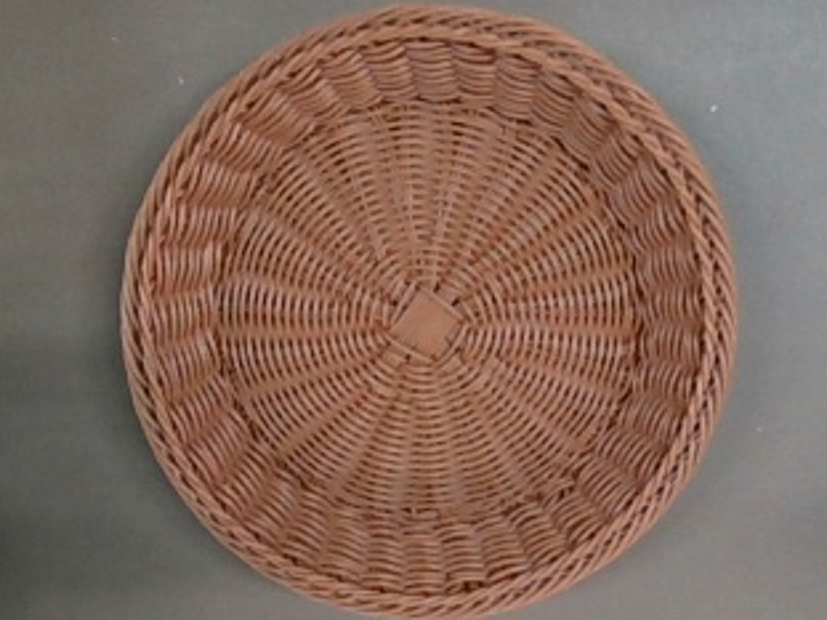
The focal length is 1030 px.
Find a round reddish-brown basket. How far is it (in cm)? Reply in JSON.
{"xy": [432, 286], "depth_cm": 52.7}
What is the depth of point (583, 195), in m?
0.509
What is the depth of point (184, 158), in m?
0.484
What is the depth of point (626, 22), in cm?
50.2
